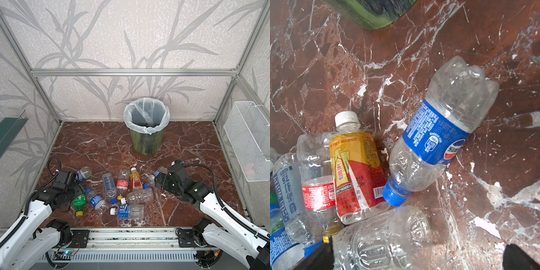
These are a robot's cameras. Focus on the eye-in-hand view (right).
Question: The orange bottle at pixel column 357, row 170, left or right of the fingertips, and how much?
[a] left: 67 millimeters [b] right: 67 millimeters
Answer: [a] left: 67 millimeters

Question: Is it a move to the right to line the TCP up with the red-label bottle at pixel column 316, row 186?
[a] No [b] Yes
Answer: [a] No

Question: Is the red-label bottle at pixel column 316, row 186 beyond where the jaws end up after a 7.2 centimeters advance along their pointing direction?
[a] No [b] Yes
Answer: [b] Yes

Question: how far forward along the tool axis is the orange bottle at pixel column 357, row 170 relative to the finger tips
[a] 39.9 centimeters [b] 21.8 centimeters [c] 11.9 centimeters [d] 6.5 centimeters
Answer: [c] 11.9 centimeters

